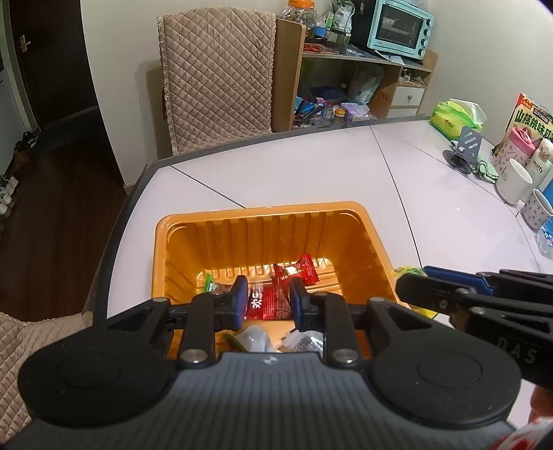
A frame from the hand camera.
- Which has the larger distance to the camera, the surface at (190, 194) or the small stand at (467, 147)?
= small stand at (467, 147)
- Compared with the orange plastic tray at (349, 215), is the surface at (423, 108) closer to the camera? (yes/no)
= No
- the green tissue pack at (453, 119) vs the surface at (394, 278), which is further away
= green tissue pack at (453, 119)
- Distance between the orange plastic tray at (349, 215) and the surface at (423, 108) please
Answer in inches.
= 56.0
